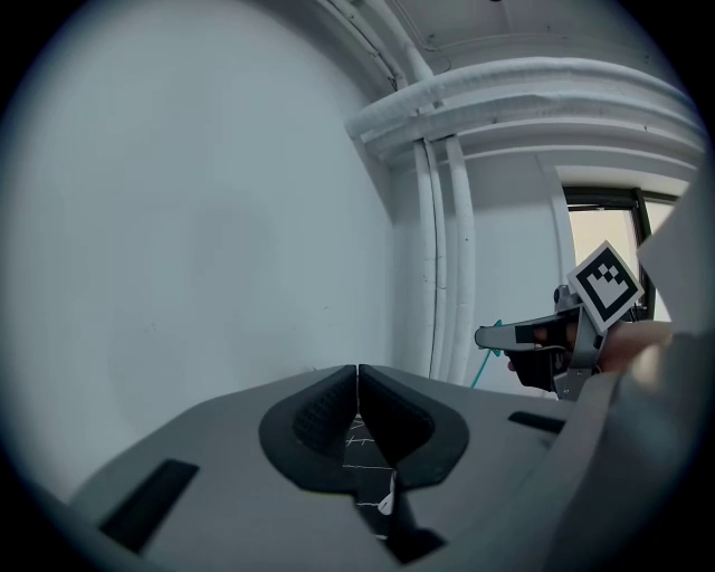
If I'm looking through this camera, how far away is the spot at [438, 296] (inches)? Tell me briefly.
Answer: The distance between the lens and the spot at [438, 296] is 33.5in.
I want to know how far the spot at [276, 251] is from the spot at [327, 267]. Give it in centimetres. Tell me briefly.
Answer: Going straight from the spot at [276, 251] to the spot at [327, 267] covers 24.4cm.
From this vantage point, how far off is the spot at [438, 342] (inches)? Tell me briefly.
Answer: The distance from the camera to the spot at [438, 342] is 33.4in.
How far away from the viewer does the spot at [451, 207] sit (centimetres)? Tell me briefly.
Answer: In camera coordinates, the spot at [451, 207] has a depth of 94.8cm.
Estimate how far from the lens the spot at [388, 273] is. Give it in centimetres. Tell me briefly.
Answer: Looking through the camera, the spot at [388, 273] is about 118.7cm away.
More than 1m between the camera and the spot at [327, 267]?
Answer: no
